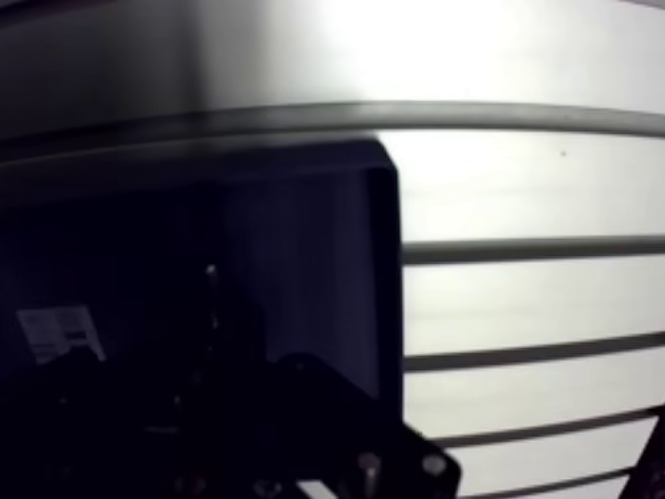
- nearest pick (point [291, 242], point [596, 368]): Point [291, 242].
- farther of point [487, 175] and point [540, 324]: Point [540, 324].
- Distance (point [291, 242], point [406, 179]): 1.7 inches.
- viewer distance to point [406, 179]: 6.7 inches.
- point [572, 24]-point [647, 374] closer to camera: Point [572, 24].
